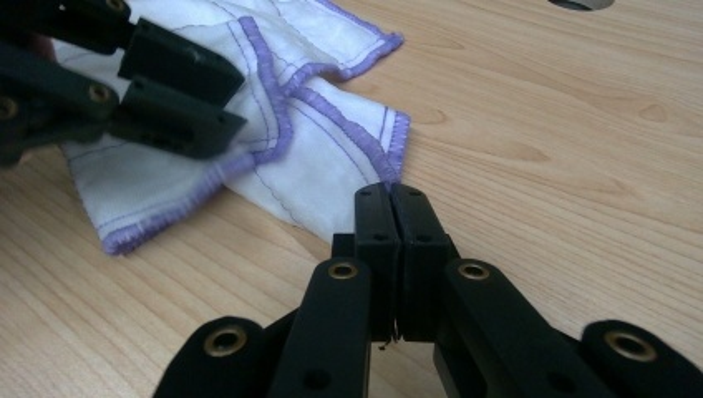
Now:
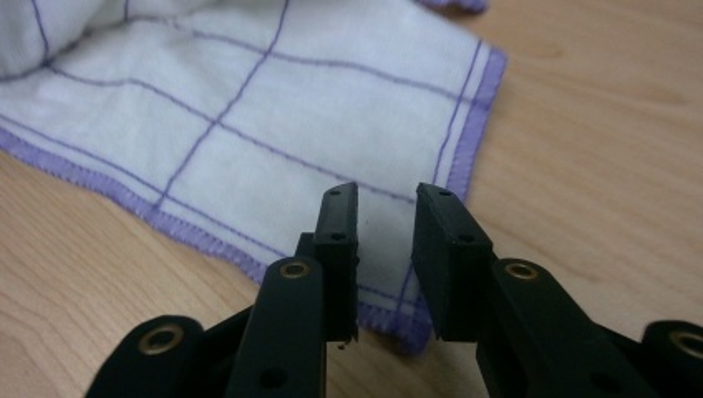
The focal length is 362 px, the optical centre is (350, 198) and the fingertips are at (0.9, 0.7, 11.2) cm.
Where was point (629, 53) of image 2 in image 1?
[503, 116]
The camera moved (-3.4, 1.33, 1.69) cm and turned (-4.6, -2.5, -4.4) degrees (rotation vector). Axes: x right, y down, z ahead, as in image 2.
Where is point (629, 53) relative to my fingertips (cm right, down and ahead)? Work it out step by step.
Match in image 1: (503, 116)
Lens distortion: small
Corrected for the turn = (503, 116) rotated by (4.6, 2.5, 4.4) degrees = (533, 96)
Parallax in x = 533 - 629 = -96 px
Pixels from centre = 533 - 350 = 183 px
Depth = (focal length * move right - pixels from centre * move ahead) / parallax = (362 * (-3.4) - 183 * 1.69) / (-96) = (-1230.8 - 309.27) / (-96) = -1540.07 / (-96) = 16.0 cm
Right of the camera ~ 12.5 cm
Down from the camera ~ -6.5 cm
Offset = (right, down, depth) - fingertips = (12.5, -6.5, 16.0) - (0.9, 0.7, 11.2) = (11.6, -7.2, 4.8) cm
If I closed now, would that point be between the fingertips? no
